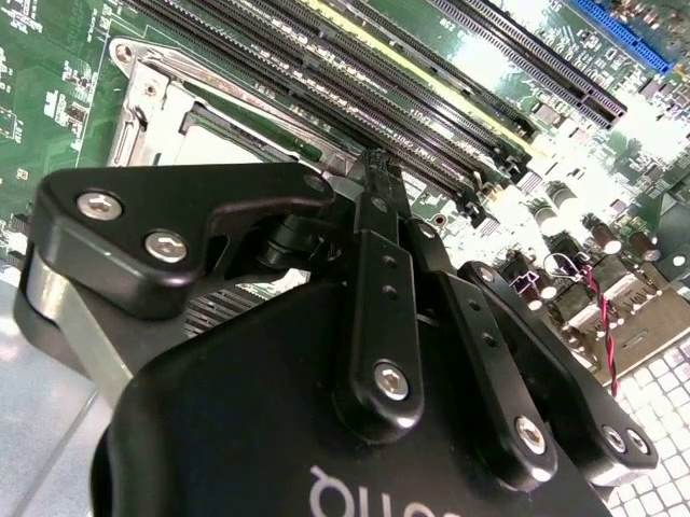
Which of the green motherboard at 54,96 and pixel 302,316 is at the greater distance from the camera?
green motherboard at 54,96
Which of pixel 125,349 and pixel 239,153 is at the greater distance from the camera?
pixel 239,153
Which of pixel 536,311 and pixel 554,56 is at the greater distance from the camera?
pixel 536,311
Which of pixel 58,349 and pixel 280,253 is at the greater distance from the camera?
pixel 280,253
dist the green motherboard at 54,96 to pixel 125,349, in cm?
13.3
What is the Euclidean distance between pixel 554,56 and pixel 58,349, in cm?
14.9
